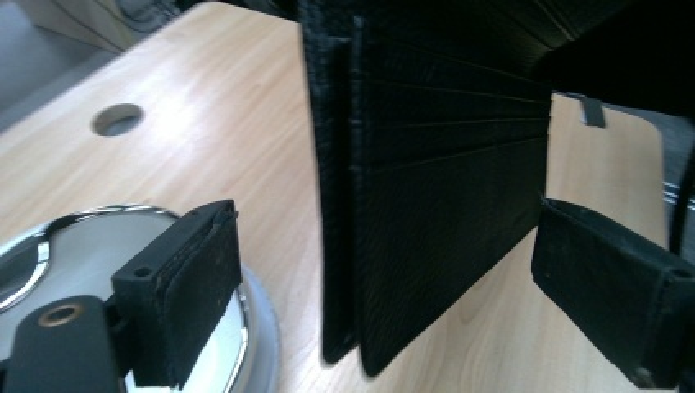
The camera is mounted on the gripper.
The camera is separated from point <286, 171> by 33 centimeters.
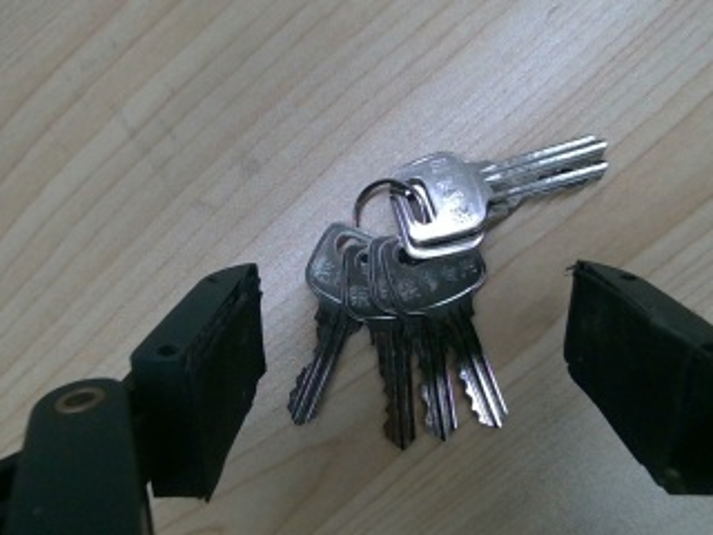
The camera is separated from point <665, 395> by 7 centimeters.
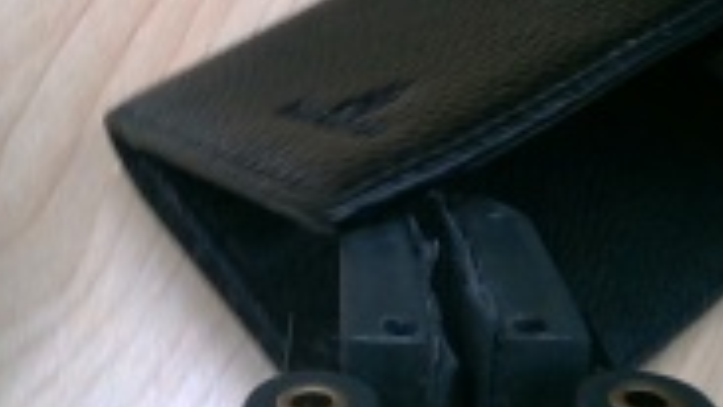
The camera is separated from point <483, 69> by 12 centimeters.
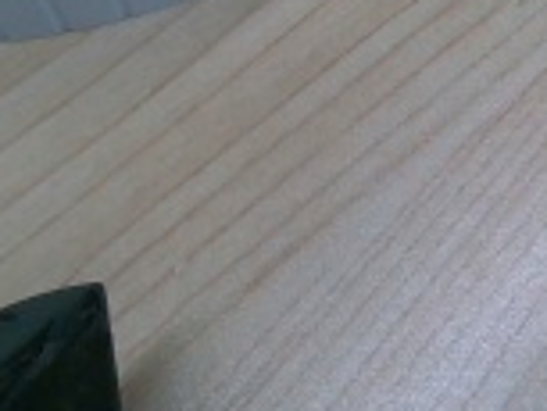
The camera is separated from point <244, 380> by 10 centimeters.
